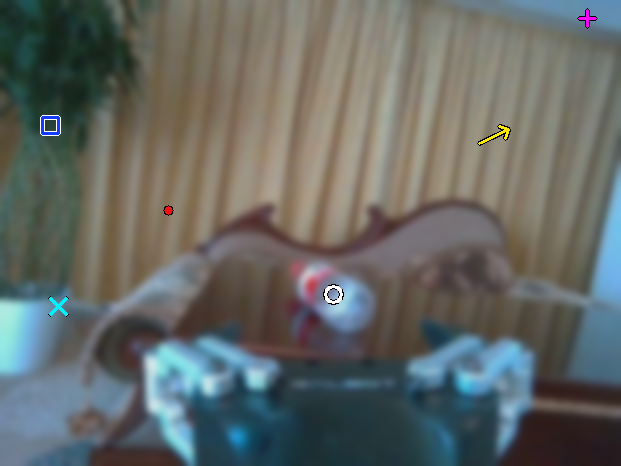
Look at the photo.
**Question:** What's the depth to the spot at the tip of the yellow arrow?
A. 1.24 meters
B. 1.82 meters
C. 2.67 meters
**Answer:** C

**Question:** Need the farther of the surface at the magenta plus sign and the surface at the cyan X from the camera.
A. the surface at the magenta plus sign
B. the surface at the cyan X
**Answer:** A

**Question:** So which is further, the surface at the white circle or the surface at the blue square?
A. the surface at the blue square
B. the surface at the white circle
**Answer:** A

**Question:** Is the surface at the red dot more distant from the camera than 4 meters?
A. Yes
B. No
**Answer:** B

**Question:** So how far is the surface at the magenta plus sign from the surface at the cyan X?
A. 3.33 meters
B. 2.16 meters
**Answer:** A

